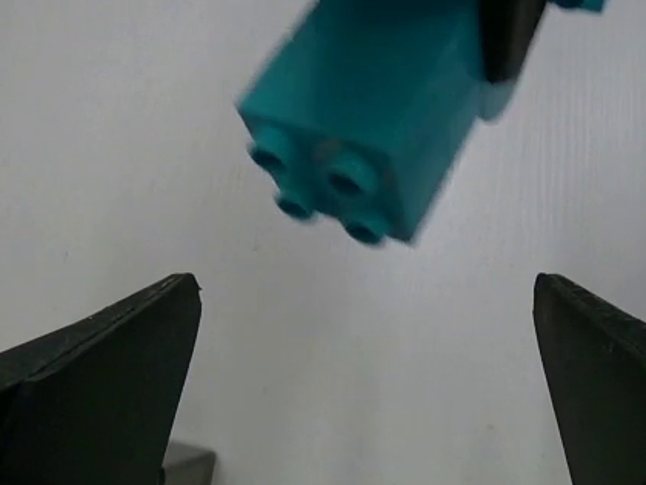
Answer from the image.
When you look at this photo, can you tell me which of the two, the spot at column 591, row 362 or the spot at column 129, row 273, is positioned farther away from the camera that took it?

The spot at column 129, row 273

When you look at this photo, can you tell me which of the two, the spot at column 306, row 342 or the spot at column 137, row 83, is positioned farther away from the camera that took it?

The spot at column 137, row 83

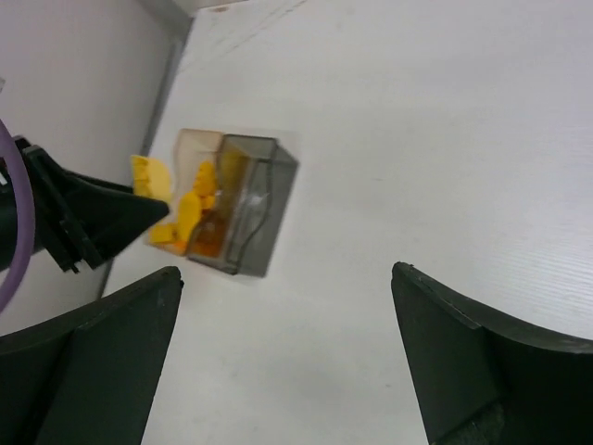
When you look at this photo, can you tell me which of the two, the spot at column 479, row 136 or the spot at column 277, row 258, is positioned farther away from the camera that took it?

The spot at column 277, row 258

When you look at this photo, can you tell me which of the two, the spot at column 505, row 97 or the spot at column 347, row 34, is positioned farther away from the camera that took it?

The spot at column 347, row 34

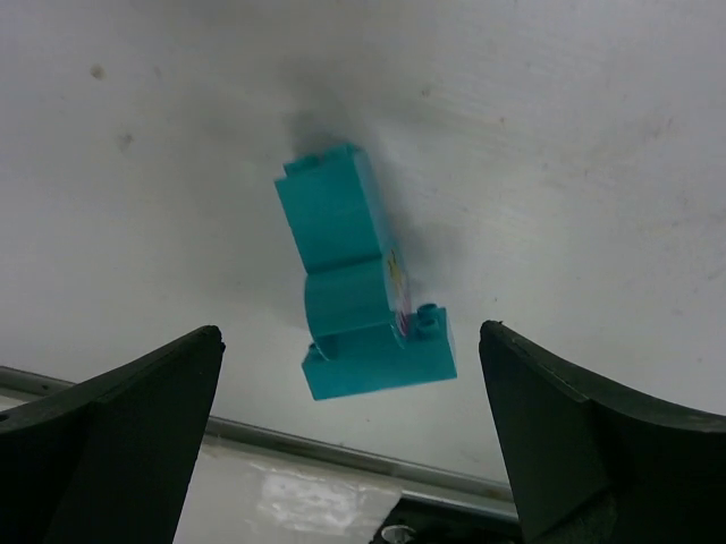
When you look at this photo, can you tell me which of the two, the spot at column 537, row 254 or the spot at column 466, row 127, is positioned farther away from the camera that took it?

The spot at column 537, row 254

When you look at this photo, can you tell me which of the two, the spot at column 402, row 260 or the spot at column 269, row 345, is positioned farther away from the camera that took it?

The spot at column 269, row 345

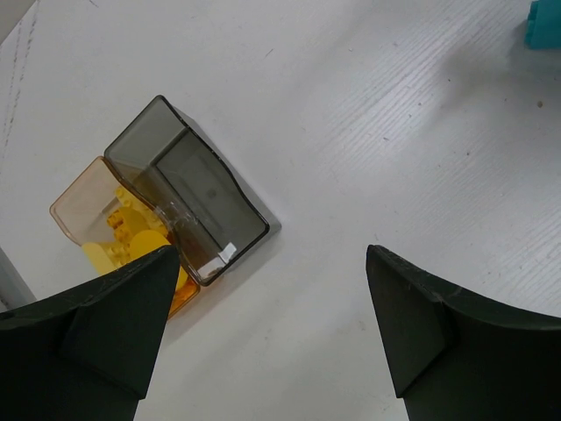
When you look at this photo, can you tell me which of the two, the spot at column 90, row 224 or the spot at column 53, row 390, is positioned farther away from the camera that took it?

The spot at column 90, row 224

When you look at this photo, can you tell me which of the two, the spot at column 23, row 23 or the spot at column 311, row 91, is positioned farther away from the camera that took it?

The spot at column 23, row 23

